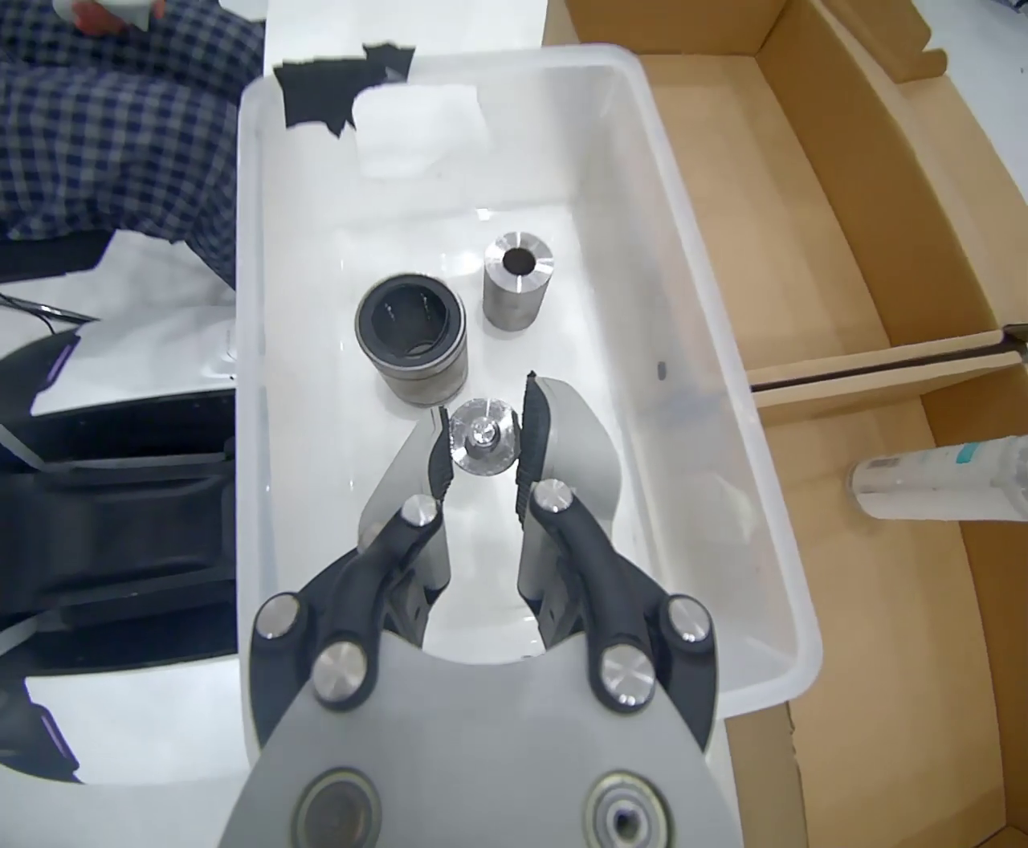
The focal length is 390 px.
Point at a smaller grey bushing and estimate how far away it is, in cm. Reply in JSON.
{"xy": [519, 276], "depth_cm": 20.6}
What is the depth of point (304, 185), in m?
0.228
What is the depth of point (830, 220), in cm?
28.1
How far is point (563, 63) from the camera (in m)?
0.186
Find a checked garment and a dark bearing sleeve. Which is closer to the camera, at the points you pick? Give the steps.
Checked garment: at (112, 105), depth ≈ 35.1 cm
Dark bearing sleeve: at (411, 336), depth ≈ 22.7 cm
Comparison: 22.7 < 35.1
Closer: dark bearing sleeve
